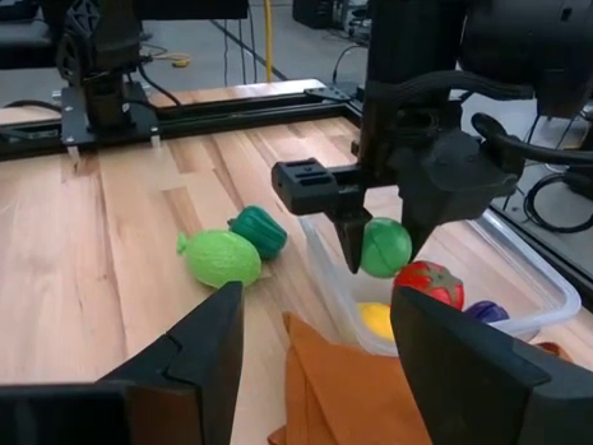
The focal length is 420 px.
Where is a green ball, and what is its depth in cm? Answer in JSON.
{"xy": [387, 240], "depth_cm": 33.5}
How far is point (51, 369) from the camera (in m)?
0.301
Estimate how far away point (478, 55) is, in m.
0.227
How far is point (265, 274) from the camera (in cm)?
38.9
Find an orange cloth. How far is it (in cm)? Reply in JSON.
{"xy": [352, 415], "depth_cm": 23.4}
